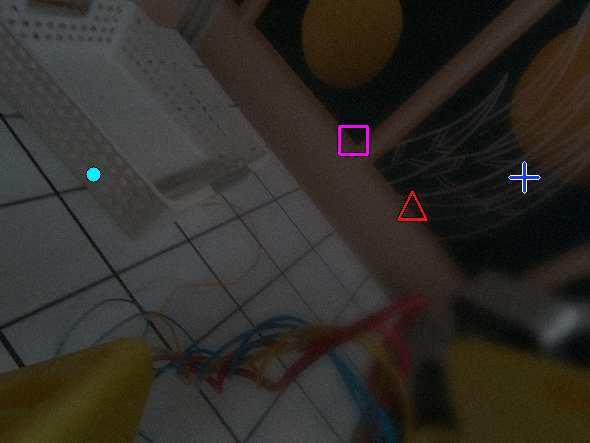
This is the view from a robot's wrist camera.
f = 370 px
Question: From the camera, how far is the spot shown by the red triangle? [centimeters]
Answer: around 65.7 centimetres

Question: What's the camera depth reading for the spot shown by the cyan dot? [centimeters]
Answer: around 36.6 centimetres

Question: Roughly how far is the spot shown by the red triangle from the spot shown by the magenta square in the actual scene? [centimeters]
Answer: around 15.9 centimetres

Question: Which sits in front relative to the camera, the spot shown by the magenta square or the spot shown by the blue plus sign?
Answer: the spot shown by the blue plus sign

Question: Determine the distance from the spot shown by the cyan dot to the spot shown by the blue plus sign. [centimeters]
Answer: around 59.6 centimetres

